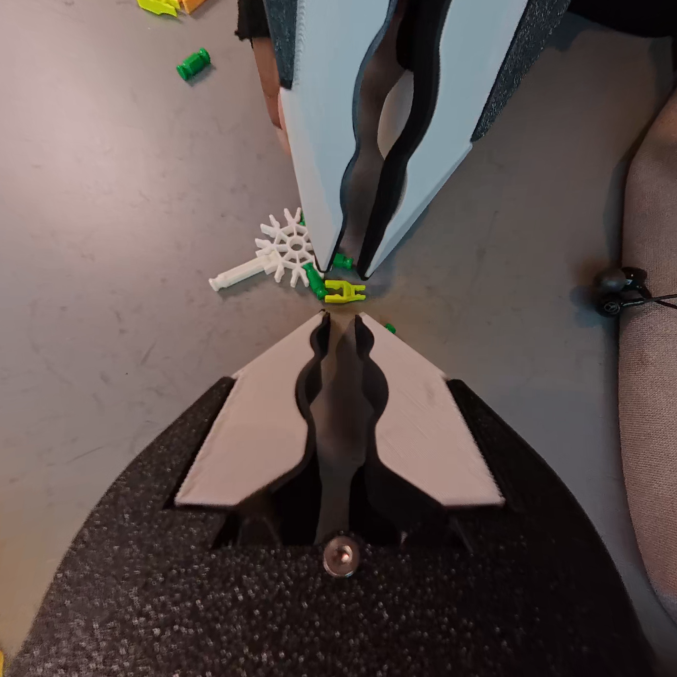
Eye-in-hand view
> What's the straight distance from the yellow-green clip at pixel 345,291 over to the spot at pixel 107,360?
Around 4.3 inches, point to point.
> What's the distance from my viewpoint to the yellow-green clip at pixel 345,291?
Estimated at 6.0 inches.
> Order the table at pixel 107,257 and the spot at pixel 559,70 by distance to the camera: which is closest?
The table at pixel 107,257 is closer.
